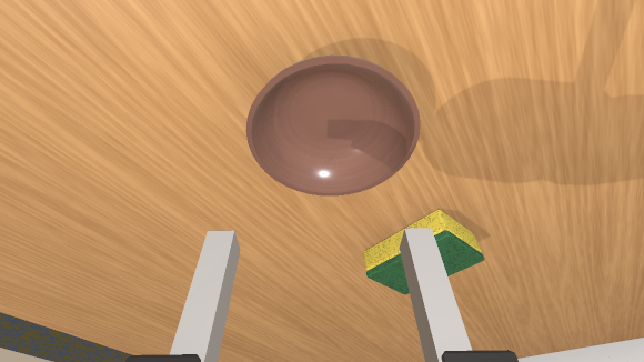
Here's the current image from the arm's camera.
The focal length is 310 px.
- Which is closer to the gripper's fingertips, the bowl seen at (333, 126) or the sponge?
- the bowl
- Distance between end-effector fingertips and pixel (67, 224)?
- approx. 268 mm
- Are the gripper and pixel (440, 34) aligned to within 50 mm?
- no
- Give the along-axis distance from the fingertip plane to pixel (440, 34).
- approx. 93 mm
